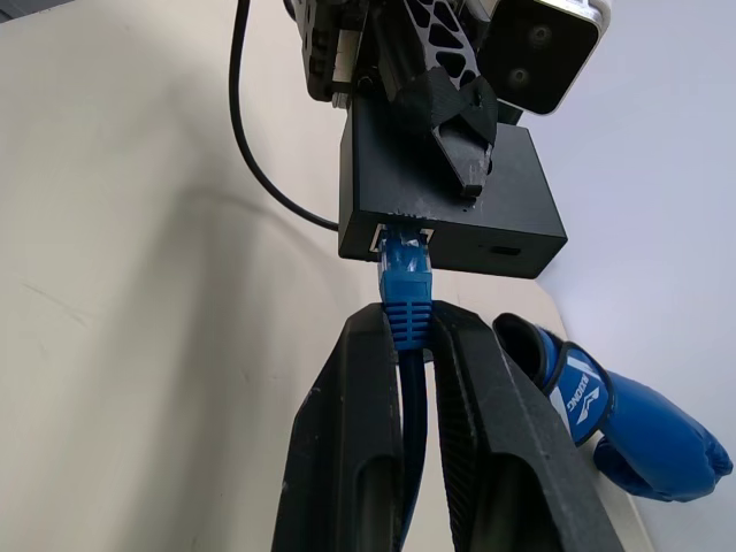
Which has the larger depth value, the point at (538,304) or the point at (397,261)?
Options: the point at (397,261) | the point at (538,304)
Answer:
the point at (538,304)
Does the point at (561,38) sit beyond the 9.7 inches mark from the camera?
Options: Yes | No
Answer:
No
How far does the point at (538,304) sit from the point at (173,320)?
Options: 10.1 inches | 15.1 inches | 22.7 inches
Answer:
22.7 inches
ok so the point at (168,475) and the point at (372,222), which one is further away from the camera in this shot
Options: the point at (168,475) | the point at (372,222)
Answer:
the point at (168,475)
